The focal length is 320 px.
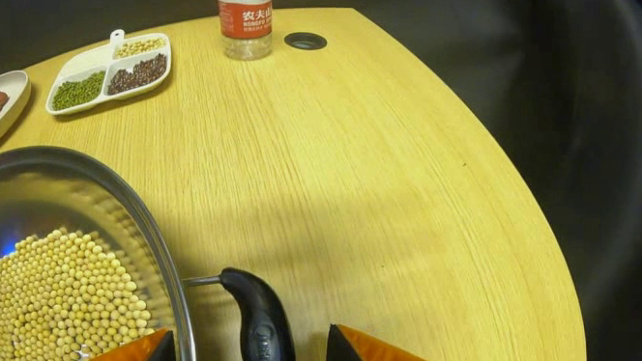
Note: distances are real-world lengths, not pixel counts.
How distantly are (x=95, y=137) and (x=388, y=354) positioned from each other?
314 mm

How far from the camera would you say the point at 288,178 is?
0.236 meters

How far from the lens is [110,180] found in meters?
0.136

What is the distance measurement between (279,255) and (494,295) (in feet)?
0.549

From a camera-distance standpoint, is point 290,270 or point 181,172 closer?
point 290,270

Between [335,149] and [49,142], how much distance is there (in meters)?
0.297

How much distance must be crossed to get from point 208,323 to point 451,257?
0.176 meters

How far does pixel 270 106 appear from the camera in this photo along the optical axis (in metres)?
0.287

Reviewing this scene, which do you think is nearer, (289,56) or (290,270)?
(290,270)

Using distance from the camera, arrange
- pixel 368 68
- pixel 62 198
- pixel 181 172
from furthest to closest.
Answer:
pixel 368 68 > pixel 181 172 > pixel 62 198

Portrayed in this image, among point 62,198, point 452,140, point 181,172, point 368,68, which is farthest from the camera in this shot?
point 368,68

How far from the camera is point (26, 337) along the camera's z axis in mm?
110

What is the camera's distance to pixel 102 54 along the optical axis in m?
0.318

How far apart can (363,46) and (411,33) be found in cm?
20.5

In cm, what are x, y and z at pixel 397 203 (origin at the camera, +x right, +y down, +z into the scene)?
(6.0, 1.8, 23.4)

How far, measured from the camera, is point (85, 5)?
11.76 inches

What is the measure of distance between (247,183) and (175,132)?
0.095 meters

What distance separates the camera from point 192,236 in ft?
0.643

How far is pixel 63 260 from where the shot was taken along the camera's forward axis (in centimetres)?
15.5

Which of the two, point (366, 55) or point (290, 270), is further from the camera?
point (366, 55)

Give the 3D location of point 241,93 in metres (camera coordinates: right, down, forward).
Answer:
(-0.077, -0.103, 0.298)

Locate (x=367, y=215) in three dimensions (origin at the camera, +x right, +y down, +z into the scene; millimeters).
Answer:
(35, 28, 223)

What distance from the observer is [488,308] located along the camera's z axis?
0.615 ft
